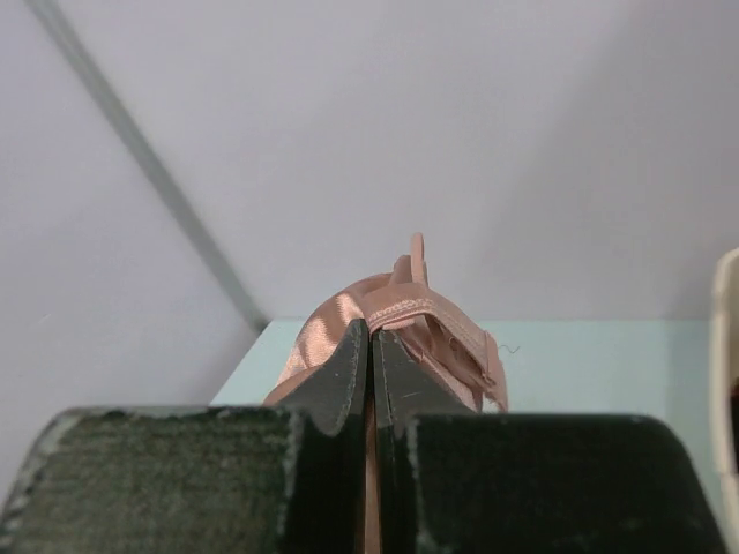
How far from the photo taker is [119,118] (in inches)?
32.57

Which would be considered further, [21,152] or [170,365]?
[170,365]

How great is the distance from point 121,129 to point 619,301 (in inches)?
36.19

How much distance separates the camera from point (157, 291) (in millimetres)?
891

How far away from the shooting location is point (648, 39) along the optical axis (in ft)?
1.541

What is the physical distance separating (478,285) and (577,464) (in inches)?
30.08

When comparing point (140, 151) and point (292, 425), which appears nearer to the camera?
point (292, 425)

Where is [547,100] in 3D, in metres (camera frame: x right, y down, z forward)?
(0.211, -0.218, 0.545)

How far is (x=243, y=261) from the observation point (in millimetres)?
993

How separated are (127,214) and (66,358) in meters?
0.278

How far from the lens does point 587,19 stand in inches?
18.80

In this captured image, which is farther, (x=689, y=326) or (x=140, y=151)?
(x=140, y=151)

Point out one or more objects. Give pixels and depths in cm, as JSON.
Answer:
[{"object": "bra", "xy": [404, 306], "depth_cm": 13.9}]

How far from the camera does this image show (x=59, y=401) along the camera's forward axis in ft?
2.410

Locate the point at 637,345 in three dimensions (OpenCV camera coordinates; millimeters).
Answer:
(386, 96, 656)

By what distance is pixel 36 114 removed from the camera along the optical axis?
722 mm

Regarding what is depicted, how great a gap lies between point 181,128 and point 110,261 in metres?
0.273

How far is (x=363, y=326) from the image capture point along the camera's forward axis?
136 millimetres
